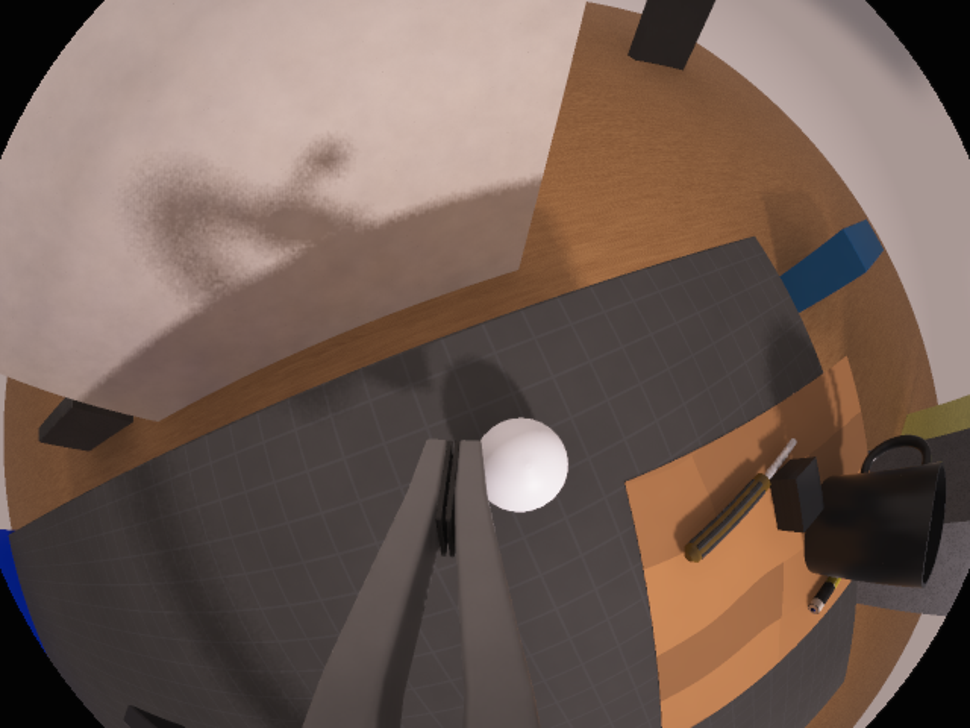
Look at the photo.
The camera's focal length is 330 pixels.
<question>Tell me the distance between the camera and the screwdriver at pixel x=734, y=511.
[1] 9 centimetres
[2] 13 centimetres</question>
<answer>[2] 13 centimetres</answer>
<question>Depth estimate for the ball at pixel x=523, y=464, please.
[1] 19 centimetres
[2] 11 centimetres</question>
<answer>[2] 11 centimetres</answer>
<question>Shift the hand to face the block at pixel x=796, y=495: how much over and up or down?
[1] right by 21 centimetres and up by 5 centimetres
[2] right by 21 centimetres and down by 5 centimetres
[3] left by 21 centimetres and up by 5 centimetres
[4] left by 21 centimetres and down by 5 centimetres</question>
<answer>[2] right by 21 centimetres and down by 5 centimetres</answer>
<question>Relative to where the hand is now, is the screwdriver at pixel x=734, y=511 left or right?
[1] right
[2] left</question>
<answer>[1] right</answer>
<question>Quick check: fingertips to the spot at x=596, y=434, along the approach axis, how far?
[1] 4 centimetres
[2] 8 centimetres</question>
<answer>[1] 4 centimetres</answer>
<question>Please state the horizontal and vertical adjustment that aligns the gripper's axis with the spot at x=696, y=352.
[1] right by 14 centimetres and up by 1 centimetre
[2] left by 14 centimetres and up by 1 centimetre</question>
<answer>[1] right by 14 centimetres and up by 1 centimetre</answer>
<question>For the fingers to point straight at the spot at x=184, y=451, how much horizontal and vertical travel is needed?
[1] right by 18 centimetres and down by 3 centimetres
[2] left by 18 centimetres and down by 3 centimetres
[3] right by 18 centimetres and up by 3 centimetres
[4] left by 18 centimetres and up by 3 centimetres</question>
<answer>[2] left by 18 centimetres and down by 3 centimetres</answer>
